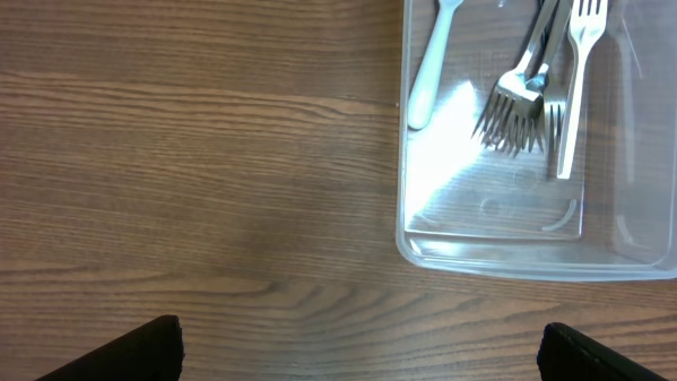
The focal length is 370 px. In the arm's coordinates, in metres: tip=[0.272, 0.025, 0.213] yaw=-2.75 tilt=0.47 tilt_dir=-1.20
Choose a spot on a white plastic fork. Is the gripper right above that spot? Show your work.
White plastic fork: at (589, 17)
Where the gripper would land: (358, 247)
Gap right in the image ≈ 0.190 m
Gap up in the image ≈ 0.196 m
Image right, in the arm's axes = (cos(yaw), sin(yaw)) = (cos(-2.75), sin(-2.75)) = (-0.924, -0.382)
Image up, in the arm's axes = (-sin(yaw), cos(yaw)) = (0.382, -0.924)
Move = gap right × image right + gap up × image up = 0.190 × (-0.924, -0.382) + 0.196 × (0.382, -0.924) = (-0.101, -0.254) m
New position = tip + move = (0.272, 0.025) + (-0.101, -0.254) = (0.171, -0.229) m
Distance to move = √((-0.101)² + (-0.254)²) = 0.273 m
Lined up (within 0.02 m)? 0.273 ≥ 0.02, so no
